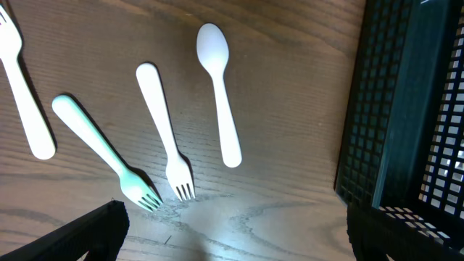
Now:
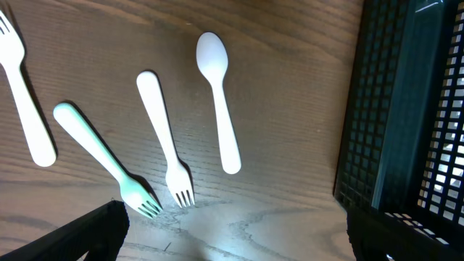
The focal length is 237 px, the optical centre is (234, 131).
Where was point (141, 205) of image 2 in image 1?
[141, 198]
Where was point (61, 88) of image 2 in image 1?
[59, 80]
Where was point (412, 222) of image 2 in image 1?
[413, 216]
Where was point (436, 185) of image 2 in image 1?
[437, 180]
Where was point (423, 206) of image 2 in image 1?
[424, 200]
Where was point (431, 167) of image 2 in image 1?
[433, 161]
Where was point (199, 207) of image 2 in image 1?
[199, 201]
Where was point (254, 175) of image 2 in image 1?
[255, 169]
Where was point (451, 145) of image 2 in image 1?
[454, 139]
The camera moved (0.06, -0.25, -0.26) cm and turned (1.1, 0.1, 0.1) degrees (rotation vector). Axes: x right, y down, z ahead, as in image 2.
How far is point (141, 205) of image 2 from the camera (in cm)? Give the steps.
Same point in image 1: (141, 198)
Lens distortion: small
Without the rotation = (141, 198) rotated by (-1.1, -0.1, -0.1) degrees = (140, 203)
Parallax in y = 203 - 205 = -2 px, too small to triangulate
Depth: about 26.5 cm
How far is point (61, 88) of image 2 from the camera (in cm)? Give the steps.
Same point in image 1: (59, 80)
Lens distortion: small
Without the rotation = (59, 80) rotated by (-1.1, -0.1, -0.1) degrees = (59, 85)
Parallax in y = 85 - 88 = -3 px, too small to triangulate
Depth: about 24.8 cm
